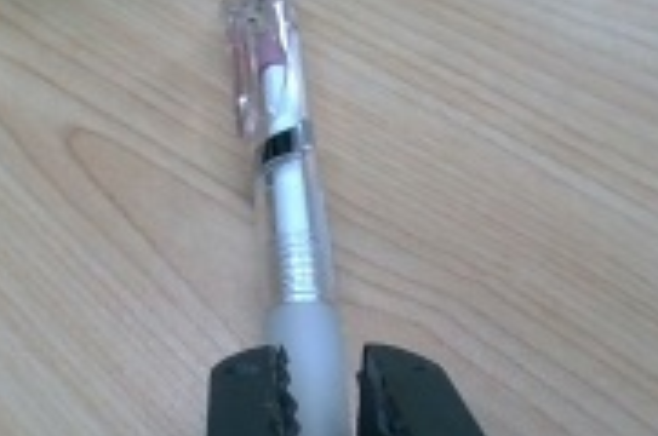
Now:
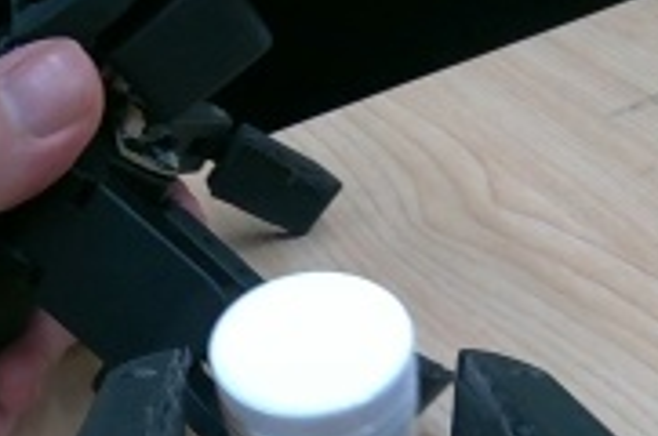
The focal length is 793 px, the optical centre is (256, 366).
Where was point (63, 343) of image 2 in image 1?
out of view
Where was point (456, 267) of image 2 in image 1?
out of view
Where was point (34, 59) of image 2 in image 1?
out of view
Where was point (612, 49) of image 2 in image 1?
out of view
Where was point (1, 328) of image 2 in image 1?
out of view
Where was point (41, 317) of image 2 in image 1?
out of view
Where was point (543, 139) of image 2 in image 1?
out of view
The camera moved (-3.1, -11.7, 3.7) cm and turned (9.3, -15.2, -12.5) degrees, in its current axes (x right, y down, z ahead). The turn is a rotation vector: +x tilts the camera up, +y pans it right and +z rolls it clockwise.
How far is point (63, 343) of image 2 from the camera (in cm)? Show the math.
Match in image 1: out of view, so can't triangulate
Depth by eye ≈ 21.6 cm
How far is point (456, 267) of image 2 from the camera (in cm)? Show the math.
Match in image 1: out of view, so can't triangulate
Depth by eye ≈ 24.7 cm
